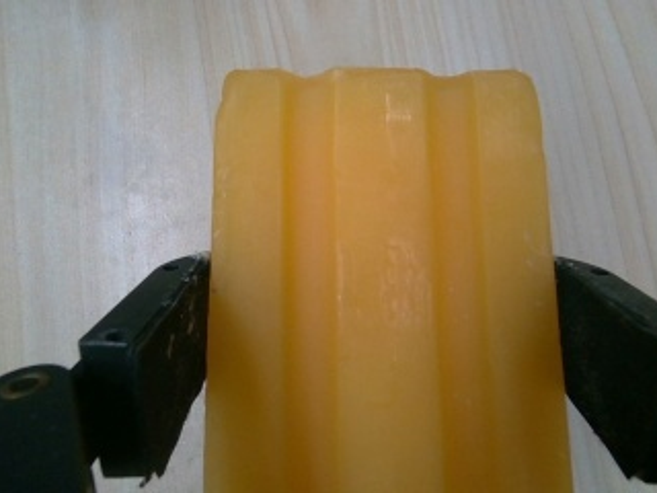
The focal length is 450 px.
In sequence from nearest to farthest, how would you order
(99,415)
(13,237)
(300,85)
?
(99,415)
(300,85)
(13,237)

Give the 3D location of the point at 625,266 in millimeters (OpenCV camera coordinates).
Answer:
(119, 8, 178)

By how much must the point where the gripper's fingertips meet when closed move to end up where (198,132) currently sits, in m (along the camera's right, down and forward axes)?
(-0.064, -0.054, 0.073)

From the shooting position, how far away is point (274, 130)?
87mm

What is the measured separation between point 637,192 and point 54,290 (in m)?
0.24

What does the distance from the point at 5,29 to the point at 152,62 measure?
67 millimetres

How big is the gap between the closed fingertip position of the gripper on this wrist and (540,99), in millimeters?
129

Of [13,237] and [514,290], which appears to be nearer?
[514,290]

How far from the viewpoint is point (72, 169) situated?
183 millimetres

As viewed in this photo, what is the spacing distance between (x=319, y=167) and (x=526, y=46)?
0.505ft

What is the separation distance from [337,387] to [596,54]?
0.19 meters

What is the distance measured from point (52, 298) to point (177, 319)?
12.8cm

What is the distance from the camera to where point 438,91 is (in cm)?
8.9

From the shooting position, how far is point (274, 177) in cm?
8.6

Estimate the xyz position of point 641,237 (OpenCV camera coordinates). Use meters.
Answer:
(0.127, -0.004, 0.179)

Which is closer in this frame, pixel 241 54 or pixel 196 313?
pixel 196 313

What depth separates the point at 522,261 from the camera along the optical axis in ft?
0.27

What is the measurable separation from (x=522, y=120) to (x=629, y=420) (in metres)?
0.06

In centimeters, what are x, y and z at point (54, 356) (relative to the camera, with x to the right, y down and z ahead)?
(-10.6, 4.3, 17.2)

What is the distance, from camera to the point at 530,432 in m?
0.08

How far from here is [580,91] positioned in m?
0.19

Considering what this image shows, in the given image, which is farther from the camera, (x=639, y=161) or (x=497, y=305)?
(x=639, y=161)

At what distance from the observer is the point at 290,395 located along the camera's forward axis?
0.08 metres

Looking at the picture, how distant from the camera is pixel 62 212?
18.1cm

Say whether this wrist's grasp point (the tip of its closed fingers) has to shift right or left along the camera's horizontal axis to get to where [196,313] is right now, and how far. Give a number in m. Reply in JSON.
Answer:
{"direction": "left", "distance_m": 0.035}

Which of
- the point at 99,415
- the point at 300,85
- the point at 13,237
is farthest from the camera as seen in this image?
the point at 13,237

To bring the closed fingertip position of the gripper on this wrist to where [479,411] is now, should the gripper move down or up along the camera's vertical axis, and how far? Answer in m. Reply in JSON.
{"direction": "down", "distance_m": 0.023}
